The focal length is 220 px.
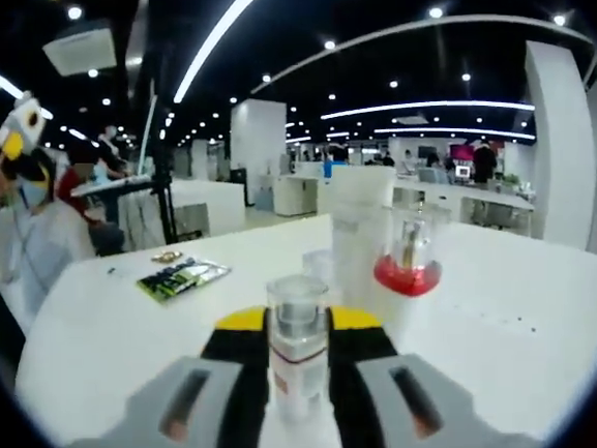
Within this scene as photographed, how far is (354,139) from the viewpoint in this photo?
5351mm

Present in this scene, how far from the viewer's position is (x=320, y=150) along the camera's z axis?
4.910 m

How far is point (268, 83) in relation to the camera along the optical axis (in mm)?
3555

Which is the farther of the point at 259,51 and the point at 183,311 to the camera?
the point at 259,51

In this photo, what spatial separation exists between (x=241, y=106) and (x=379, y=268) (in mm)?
5015

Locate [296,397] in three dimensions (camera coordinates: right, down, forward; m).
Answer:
(-0.001, 0.109, 0.103)

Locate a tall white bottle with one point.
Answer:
(360, 225)

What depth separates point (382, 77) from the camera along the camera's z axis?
3.138 m

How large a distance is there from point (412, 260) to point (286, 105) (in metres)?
5.505

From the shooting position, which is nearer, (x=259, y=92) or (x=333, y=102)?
(x=259, y=92)

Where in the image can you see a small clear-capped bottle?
(298,353)

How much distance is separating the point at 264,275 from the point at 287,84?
4.565m

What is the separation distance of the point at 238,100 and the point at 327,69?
7.370 ft

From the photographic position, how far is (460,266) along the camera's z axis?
0.347 m

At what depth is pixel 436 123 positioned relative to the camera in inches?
180.30

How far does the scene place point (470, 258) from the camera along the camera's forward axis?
0.375 meters

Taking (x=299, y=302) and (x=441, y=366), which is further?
(x=441, y=366)

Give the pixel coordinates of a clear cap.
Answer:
(409, 261)

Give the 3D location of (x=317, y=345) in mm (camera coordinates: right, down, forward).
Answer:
(9, 62, 98)

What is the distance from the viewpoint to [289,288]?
0.348 ft
